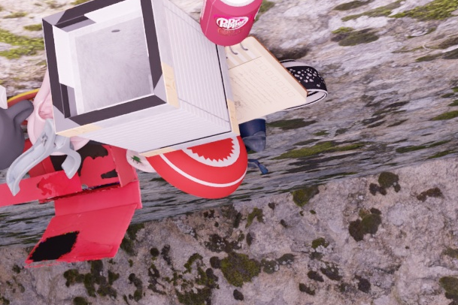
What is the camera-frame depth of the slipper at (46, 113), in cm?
101.5
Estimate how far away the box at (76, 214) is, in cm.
128.7
